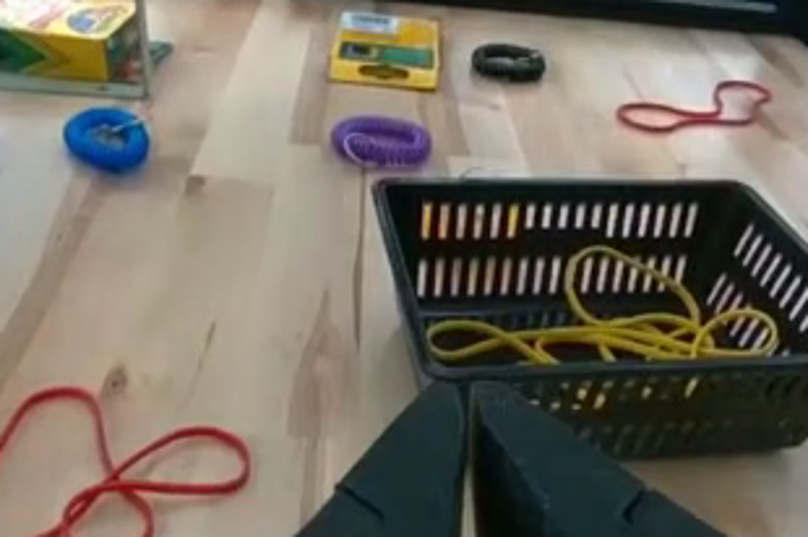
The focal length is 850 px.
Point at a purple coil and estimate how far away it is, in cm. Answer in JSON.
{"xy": [379, 142], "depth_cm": 46.5}
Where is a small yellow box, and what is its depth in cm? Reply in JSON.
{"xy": [37, 35], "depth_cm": 50.4}
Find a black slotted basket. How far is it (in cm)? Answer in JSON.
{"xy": [483, 235], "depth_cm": 33.5}
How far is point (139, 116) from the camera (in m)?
0.482
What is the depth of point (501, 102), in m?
0.544
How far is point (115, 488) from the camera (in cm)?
25.5
